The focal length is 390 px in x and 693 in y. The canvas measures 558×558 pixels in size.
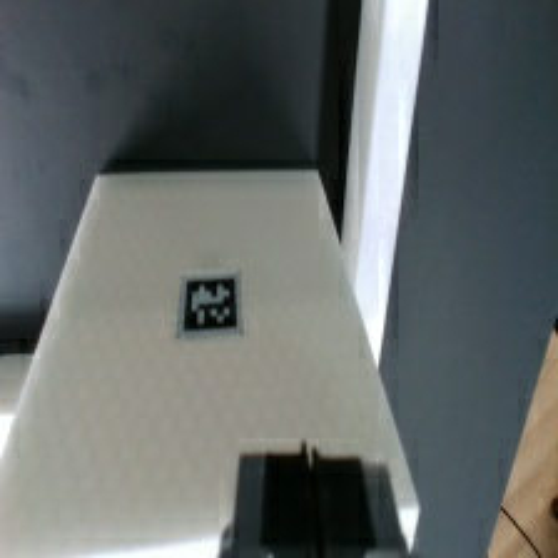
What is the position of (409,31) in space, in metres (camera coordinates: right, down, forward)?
(0.058, -0.062, 0.179)

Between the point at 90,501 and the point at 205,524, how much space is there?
3.1 cm

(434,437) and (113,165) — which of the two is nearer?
(113,165)

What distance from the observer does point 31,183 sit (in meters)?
0.206

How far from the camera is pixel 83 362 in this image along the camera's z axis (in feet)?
0.441

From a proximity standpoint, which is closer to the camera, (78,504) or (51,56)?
(78,504)

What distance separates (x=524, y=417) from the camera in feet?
1.050

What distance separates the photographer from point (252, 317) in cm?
15.2

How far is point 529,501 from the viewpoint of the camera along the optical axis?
158.4cm

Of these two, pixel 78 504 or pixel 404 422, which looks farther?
pixel 404 422

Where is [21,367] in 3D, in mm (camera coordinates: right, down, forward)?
(-153, 31, 231)

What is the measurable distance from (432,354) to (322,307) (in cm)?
15.8

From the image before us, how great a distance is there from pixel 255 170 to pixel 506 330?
0.651 ft

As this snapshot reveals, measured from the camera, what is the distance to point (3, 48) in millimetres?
186

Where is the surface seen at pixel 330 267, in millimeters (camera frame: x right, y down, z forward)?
(21, -2, 172)

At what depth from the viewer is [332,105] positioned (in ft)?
0.713

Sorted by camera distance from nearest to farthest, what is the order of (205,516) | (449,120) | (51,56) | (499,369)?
1. (205,516)
2. (51,56)
3. (449,120)
4. (499,369)

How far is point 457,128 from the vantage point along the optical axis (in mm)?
233

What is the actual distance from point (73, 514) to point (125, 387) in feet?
0.096

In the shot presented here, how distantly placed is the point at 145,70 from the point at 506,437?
312 mm

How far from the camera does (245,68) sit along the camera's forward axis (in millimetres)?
205

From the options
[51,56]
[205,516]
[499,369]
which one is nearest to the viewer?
[205,516]

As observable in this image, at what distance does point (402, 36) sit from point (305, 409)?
11.1 centimetres
